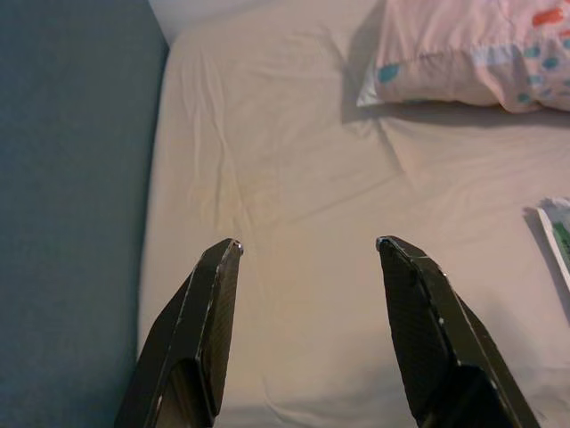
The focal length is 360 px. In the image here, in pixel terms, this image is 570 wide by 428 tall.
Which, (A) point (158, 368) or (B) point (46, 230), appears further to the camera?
(B) point (46, 230)

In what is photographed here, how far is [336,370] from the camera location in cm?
41.0

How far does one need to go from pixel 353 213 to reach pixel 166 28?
0.681m

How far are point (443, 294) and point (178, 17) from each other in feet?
3.195

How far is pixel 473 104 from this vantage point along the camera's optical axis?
0.554 meters

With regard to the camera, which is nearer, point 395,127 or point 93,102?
point 93,102

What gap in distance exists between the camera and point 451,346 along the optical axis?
2.67 inches

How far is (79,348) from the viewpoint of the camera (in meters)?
0.384

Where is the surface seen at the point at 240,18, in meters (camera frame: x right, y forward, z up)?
(-0.108, 0.853, 0.461)

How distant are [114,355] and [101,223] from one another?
0.534 feet

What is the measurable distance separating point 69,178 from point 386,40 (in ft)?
1.533

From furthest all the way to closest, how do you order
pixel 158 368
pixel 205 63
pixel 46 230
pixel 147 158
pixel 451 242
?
pixel 205 63
pixel 147 158
pixel 451 242
pixel 46 230
pixel 158 368

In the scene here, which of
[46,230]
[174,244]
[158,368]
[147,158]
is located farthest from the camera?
[147,158]

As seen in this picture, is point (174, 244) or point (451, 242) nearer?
point (451, 242)

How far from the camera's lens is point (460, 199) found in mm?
486

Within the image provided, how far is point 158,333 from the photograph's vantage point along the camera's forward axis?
71mm

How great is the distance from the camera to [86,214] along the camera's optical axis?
1.429 feet

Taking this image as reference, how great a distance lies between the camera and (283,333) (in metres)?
0.443

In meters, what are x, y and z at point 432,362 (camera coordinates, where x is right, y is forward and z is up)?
(0.029, 0.074, -0.030)

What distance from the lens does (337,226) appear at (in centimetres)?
51.0

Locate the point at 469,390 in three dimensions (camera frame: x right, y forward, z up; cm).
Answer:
(3.4, 6.8, -3.3)

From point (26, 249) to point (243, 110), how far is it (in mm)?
453

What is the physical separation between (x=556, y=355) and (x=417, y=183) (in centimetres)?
25.3
